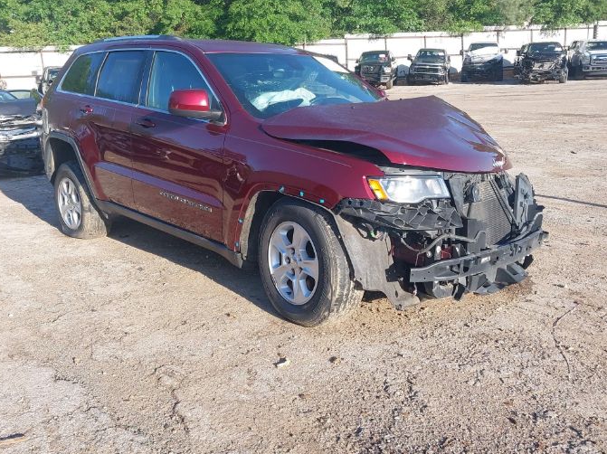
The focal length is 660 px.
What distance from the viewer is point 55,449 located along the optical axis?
122 inches

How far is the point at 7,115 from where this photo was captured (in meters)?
10.7

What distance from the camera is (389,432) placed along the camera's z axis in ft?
10.5

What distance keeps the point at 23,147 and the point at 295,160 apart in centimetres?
787

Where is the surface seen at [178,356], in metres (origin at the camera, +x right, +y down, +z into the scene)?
(-0.77, 0.80, 4.03)

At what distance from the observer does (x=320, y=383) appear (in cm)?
366

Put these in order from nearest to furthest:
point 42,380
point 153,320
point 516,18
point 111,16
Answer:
1. point 42,380
2. point 153,320
3. point 111,16
4. point 516,18

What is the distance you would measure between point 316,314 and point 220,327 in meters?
0.69

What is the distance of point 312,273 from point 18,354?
1936 mm

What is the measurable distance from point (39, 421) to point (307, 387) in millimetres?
1408

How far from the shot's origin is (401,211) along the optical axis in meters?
3.87

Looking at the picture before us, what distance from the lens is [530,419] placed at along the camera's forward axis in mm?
3282

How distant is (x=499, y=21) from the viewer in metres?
44.7

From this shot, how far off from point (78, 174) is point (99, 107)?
2.79 ft

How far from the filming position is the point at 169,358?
13.1 ft

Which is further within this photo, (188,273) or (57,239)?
(57,239)

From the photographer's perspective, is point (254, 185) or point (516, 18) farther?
point (516, 18)

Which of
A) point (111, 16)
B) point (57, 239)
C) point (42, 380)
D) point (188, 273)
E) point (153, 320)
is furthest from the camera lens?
point (111, 16)

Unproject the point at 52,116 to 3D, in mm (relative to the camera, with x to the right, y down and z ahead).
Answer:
(-2615, -1152, 6675)

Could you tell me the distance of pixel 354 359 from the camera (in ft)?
12.9

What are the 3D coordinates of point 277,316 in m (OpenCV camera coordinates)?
(-0.18, 0.62, 4.57)

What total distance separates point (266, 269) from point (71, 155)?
330 cm

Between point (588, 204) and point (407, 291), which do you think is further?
point (588, 204)
